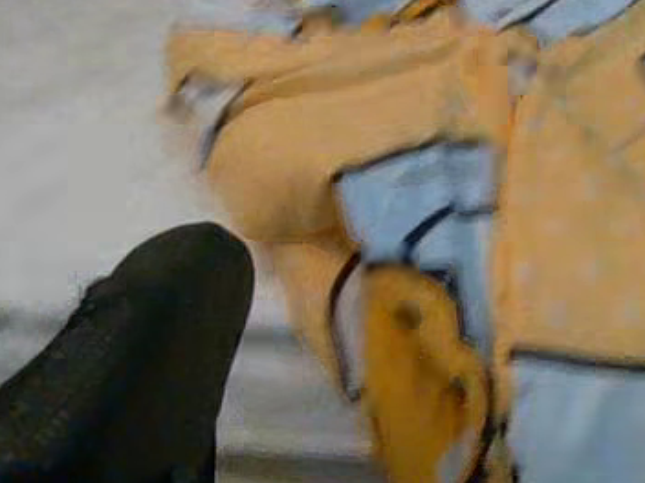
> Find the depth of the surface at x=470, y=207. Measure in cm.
roughly 35.3 cm
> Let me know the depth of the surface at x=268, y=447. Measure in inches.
roughly 16.5 in
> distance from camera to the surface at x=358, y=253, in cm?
roughly 36.4 cm
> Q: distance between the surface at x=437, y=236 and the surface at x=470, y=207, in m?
roughly 0.028 m
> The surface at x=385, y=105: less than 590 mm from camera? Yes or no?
yes
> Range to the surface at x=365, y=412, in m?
roughly 0.361 m
